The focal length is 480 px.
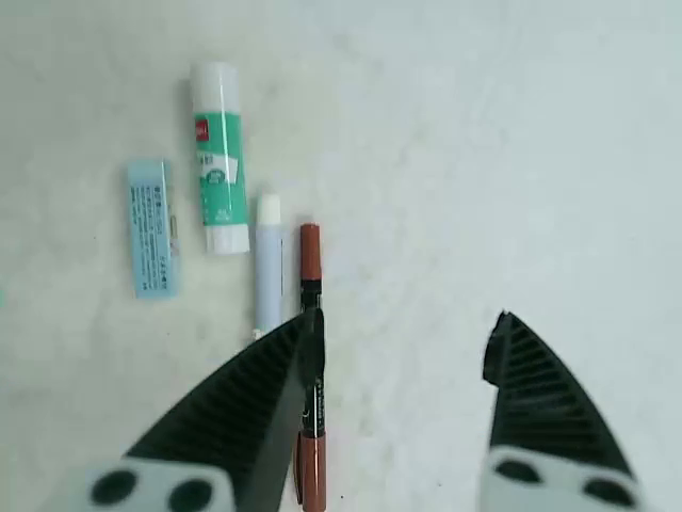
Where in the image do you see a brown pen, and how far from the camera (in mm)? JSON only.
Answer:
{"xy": [310, 267], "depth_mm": 251}

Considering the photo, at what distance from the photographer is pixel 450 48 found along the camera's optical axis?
26.9 centimetres

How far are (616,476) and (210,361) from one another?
0.701 feet

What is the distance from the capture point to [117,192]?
238 mm

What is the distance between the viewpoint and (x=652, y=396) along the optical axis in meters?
0.308

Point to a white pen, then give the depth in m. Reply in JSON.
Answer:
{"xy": [268, 267], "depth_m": 0.251}

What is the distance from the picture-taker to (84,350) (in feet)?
0.789

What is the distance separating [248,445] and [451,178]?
0.218m

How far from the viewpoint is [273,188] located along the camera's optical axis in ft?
0.833

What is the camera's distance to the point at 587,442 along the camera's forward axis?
0.083m

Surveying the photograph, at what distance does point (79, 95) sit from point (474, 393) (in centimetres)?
26.6

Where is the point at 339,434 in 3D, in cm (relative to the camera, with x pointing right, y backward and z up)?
(-0.6, -27.4, -10.1)

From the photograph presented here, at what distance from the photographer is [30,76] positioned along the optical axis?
0.751 feet

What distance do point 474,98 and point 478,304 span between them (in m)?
0.119

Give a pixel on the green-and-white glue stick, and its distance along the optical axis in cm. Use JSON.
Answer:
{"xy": [217, 160], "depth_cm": 22.8}

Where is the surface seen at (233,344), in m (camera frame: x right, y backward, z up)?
(-0.062, -0.256, -0.047)

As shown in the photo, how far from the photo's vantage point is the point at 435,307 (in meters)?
0.281

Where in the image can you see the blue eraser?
(151, 226)
